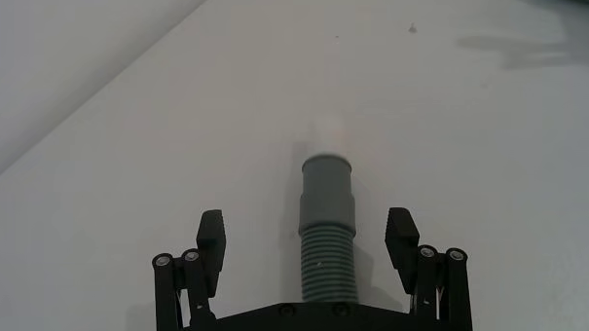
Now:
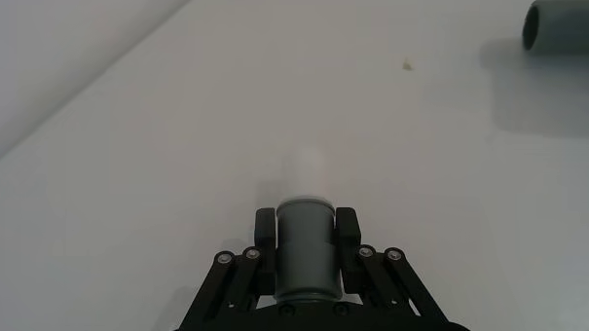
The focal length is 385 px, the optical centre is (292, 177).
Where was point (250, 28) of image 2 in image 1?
[274, 3]
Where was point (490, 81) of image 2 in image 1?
[484, 35]
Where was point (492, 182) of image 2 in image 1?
[484, 113]
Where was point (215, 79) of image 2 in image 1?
[245, 43]
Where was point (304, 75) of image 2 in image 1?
[321, 37]
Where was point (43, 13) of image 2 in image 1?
out of view
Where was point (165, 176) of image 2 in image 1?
[204, 118]
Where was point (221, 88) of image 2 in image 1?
[250, 50]
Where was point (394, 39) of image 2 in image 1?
[400, 6]
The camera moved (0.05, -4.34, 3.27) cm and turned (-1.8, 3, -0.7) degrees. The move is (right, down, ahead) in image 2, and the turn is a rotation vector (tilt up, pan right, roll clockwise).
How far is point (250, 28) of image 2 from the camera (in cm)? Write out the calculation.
Same point in image 1: (274, 3)
Lens distortion: small
With the camera's turn undone = (274, 3) rotated by (1.8, -3, 0.7) degrees = (256, -13)
Shift in y = -13 - 28 = -41 px
Pixels from centre = -13 - 177 = -190 px
Depth = (focal length · move down - pixels from centre · move ahead) / shift = (385 · (-4.34) - (-190) · 3.27) / (-41) = (-1670.9 - (-621.3)) / (-41) = -1049.6 / (-41) = 25.6 cm
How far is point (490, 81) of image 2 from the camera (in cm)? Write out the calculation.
Same point in image 1: (484, 35)
Lens distortion: small
With the camera's turn undone = (484, 35) rotated by (1.8, -3, 0.7) degrees = (463, 27)
Shift in y = 27 - 81 = -54 px
Pixels from centre = 27 - 177 = -150 px
Depth = (focal length · move down - pixels from centre · move ahead) / shift = (385 · (-4.34) - (-150) · 3.27) / (-54) = (-1670.9 - (-490.5)) / (-54) = -1180.4 / (-54) = 21.9 cm
